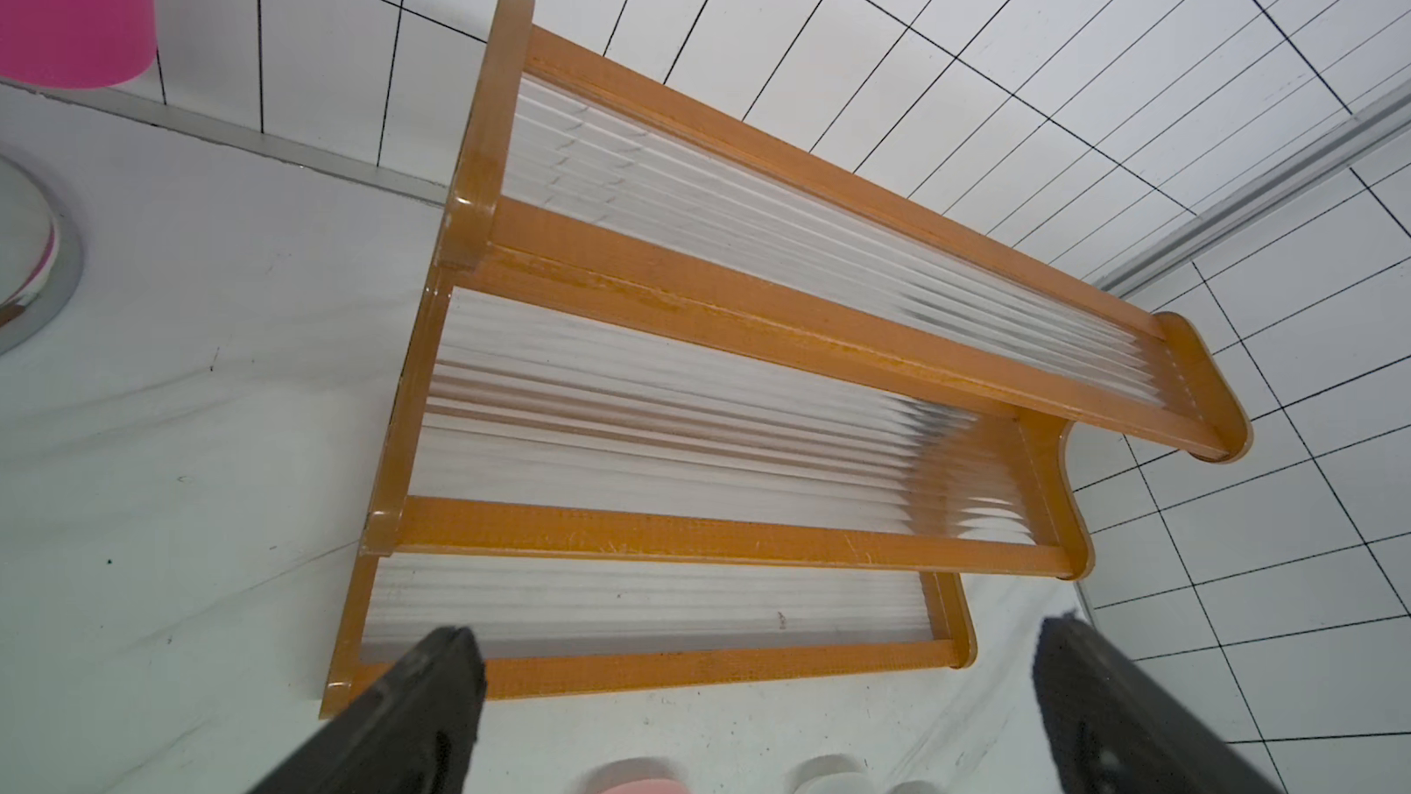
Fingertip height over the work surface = 337 mm
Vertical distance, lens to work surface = 427 mm
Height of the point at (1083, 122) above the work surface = 308 mm
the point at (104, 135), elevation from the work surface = 0 mm
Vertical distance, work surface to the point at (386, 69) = 86 mm
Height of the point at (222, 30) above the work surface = 71 mm
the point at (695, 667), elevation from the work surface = 24 mm
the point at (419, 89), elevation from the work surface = 79 mm
